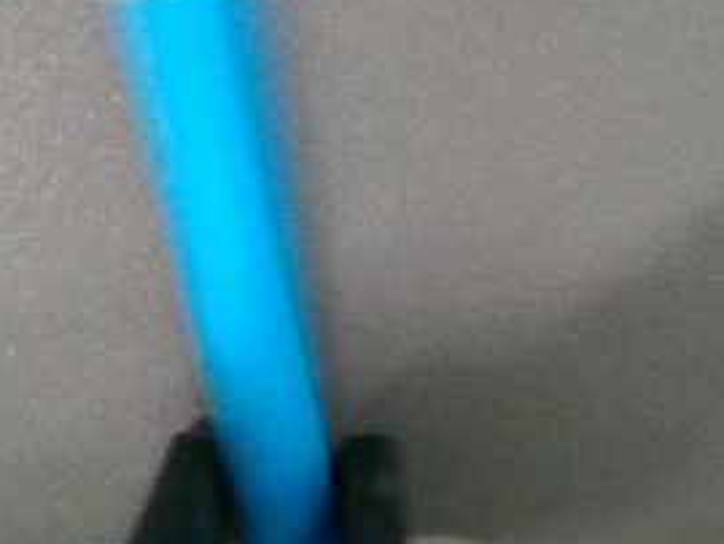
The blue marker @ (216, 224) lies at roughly 14 centimeters from the camera.
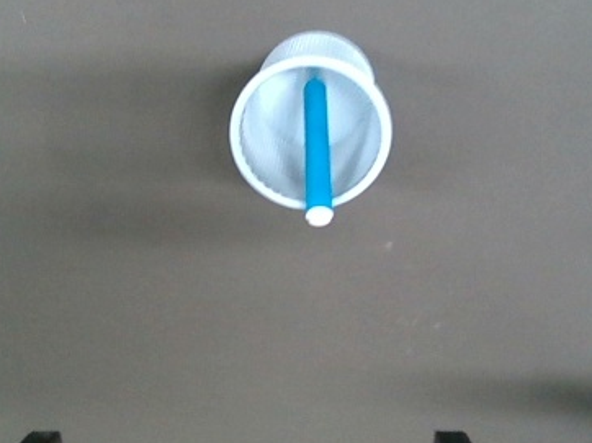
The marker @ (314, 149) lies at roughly 38 centimeters from the camera.
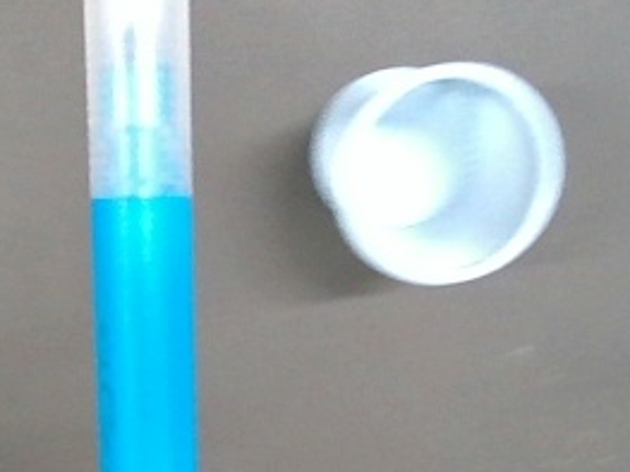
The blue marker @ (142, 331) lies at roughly 13 centimeters from the camera.
